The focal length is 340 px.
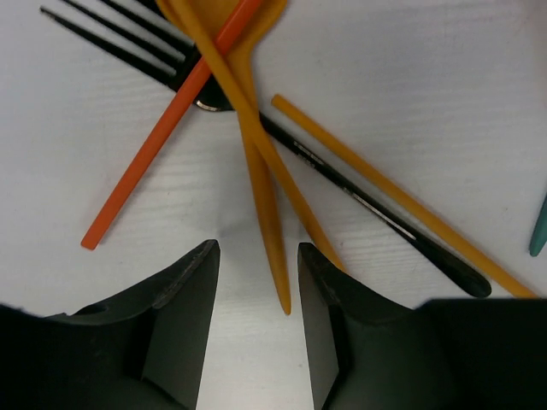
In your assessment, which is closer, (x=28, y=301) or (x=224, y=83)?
(x=224, y=83)

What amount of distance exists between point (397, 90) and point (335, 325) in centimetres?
8.9

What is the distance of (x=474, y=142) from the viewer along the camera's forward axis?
12.6cm

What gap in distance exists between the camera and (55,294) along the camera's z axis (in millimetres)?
181

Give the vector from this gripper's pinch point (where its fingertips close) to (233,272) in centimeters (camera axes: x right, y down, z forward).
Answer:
(-1.2, 1.4, 1.8)

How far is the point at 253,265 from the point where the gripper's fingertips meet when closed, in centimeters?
1.8

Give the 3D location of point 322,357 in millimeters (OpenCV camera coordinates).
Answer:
(13, 36, 81)

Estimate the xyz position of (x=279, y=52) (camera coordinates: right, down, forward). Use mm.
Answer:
(3, -53, 112)

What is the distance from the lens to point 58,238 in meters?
0.159

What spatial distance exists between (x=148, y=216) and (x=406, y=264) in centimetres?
12.3

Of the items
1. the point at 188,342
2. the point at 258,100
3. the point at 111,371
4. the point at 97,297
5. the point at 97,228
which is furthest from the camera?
the point at 97,297

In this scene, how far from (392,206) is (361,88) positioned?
53mm

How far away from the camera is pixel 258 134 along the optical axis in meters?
0.122

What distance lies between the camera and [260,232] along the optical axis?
6.04 inches

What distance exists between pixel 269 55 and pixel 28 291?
17.8cm

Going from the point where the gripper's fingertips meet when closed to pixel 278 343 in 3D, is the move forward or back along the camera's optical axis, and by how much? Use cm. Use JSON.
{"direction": "forward", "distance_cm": 4.8}

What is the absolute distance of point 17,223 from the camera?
15.5 centimetres

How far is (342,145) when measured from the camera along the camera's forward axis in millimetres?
127

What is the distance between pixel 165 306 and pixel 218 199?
73 millimetres

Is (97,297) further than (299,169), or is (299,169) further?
(97,297)

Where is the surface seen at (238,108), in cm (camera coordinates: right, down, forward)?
(-1.1, -3.5, 11.6)

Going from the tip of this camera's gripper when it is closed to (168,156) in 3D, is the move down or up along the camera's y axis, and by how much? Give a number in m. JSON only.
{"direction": "up", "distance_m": 0.039}

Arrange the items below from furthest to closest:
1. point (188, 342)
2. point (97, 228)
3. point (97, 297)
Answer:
point (97, 297), point (97, 228), point (188, 342)

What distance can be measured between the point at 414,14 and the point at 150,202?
4.77 inches

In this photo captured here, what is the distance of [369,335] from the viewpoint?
0.046m

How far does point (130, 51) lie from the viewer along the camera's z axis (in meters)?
0.113
